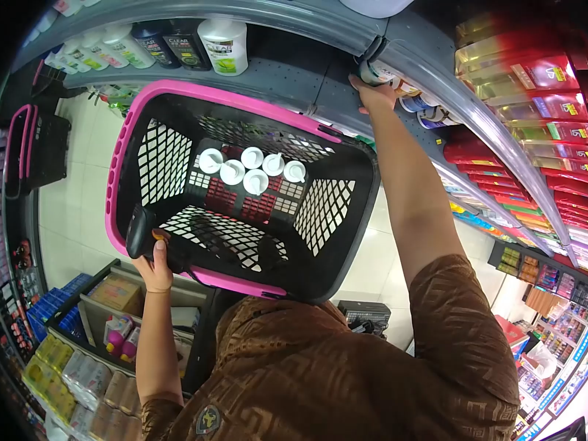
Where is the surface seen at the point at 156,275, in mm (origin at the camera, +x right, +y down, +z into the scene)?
(-247, 93, 339)

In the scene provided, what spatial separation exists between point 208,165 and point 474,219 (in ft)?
5.44

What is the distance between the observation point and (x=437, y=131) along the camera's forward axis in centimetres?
55.3

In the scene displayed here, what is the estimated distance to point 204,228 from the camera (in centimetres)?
63.3

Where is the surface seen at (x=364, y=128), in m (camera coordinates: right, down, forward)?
(0.186, -0.254, 0.556)

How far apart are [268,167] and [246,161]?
0.07m

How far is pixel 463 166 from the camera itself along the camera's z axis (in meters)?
0.56

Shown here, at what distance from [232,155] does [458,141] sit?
80.0cm

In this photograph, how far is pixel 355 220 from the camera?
485 mm

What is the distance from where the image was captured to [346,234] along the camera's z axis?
50.5cm

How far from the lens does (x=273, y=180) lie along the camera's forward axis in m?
0.86

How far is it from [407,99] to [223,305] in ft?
2.81

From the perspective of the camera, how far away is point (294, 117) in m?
0.40

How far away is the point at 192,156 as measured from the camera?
2.445 feet

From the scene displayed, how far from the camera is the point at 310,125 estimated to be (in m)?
0.40

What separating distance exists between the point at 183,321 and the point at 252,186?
0.96 meters

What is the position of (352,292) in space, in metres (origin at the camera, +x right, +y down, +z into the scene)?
(0.403, 0.506, 1.486)

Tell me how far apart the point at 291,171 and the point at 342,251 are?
0.938ft
